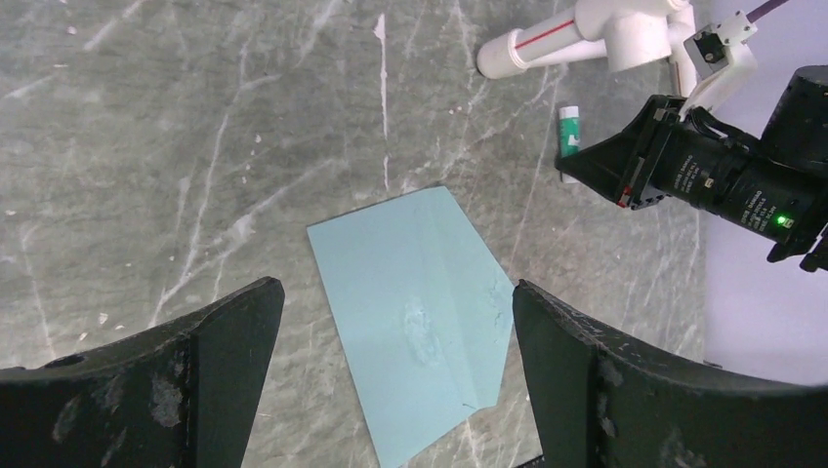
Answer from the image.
forward gap from the fingertips along the gripper's axis to the green-and-white glue stick - 31.3 cm
lateral correction for the green-and-white glue stick - Right
